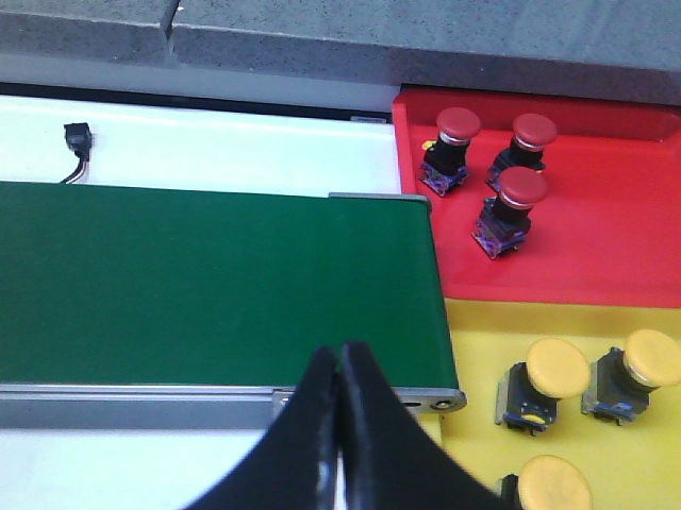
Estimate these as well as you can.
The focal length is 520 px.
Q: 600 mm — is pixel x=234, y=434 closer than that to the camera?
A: yes
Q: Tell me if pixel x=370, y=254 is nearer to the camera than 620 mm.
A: yes
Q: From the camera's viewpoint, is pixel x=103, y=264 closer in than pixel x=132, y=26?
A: yes
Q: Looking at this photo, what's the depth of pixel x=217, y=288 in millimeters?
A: ~336 mm
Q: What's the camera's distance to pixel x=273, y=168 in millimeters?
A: ~504 mm
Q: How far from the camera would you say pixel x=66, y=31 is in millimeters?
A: ~464 mm
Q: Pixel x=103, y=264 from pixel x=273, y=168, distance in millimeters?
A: ~206 mm
